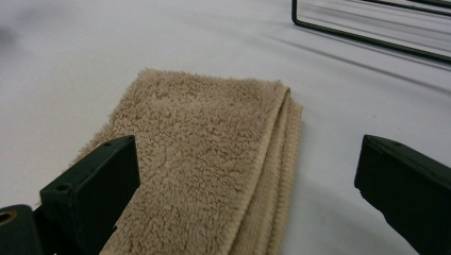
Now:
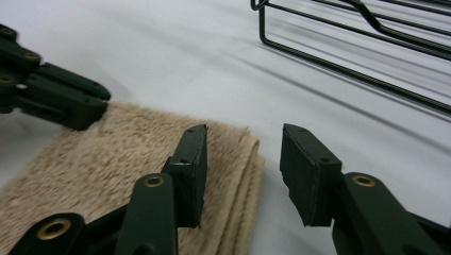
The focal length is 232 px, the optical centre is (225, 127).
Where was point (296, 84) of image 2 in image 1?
[328, 55]
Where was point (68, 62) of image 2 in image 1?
[124, 51]
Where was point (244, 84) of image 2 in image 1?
[282, 58]
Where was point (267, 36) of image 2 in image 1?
[299, 18]
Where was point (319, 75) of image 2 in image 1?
[349, 47]
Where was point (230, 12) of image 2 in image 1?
[262, 0]
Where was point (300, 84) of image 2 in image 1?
[332, 55]
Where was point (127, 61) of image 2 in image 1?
[175, 47]
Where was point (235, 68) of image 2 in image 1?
[273, 46]
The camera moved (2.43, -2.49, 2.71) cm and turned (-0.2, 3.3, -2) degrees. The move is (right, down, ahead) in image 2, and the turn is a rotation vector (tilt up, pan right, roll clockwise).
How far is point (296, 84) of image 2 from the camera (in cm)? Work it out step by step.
Same point in image 1: (328, 55)
Lens distortion: small
With the camera's turn undone = (328, 55) rotated by (0.2, -3.3, 2) degrees = (315, 59)
Shift in y = 59 - 84 = -25 px
Pixels from centre = 59 - 127 = -68 px
Depth = (focal length * move down - pixels from centre * move ahead) / shift = (232 * (-2.49) - (-68) * 2.71) / (-25) = (-577.68 - (-184.28)) / (-25) = -393.4 / (-25) = 15.7 cm
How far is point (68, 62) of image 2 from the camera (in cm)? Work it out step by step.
Same point in image 1: (124, 51)
Lens distortion: small
With the camera's turn undone = (124, 51) rotated by (0.2, -3.3, 2) degrees = (110, 44)
Shift in x = 110 - 68 = 42 px
Pixels from centre = 110 - 225 = -115 px
Depth = (focal length * move right - pixels from centre * move ahead) / shift = (232 * 2.43 - (-115) * 2.71) / 42 = (563.76 - (-311.65)) / 42 = 875.41 / 42 = 20.8 cm
